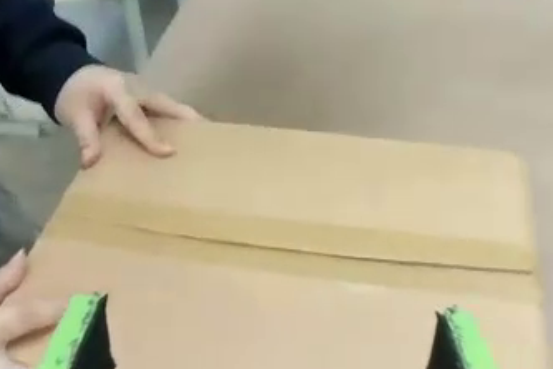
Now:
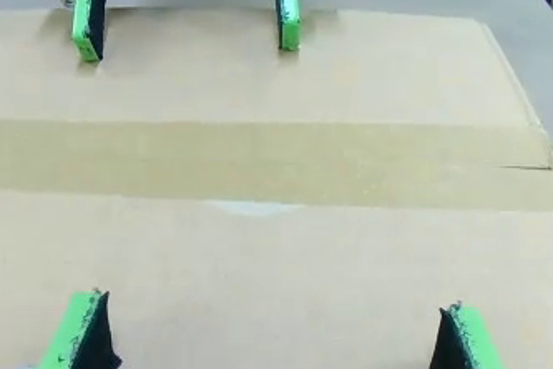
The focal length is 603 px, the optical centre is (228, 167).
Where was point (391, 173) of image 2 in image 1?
[430, 268]
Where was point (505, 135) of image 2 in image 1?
[503, 247]
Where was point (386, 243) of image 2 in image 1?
[419, 309]
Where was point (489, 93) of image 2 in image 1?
[502, 216]
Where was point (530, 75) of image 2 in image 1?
out of view
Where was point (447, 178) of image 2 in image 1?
[460, 274]
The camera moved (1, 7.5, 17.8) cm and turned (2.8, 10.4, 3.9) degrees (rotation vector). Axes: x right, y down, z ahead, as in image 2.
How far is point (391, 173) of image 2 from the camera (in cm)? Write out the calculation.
In image 1: (430, 268)
Lens distortion: too large to triangulate
Depth by eye ≈ 20.5 cm
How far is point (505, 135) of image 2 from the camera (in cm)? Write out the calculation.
In image 1: (503, 247)
Lens distortion: too large to triangulate
Depth by eye ≈ 21.8 cm
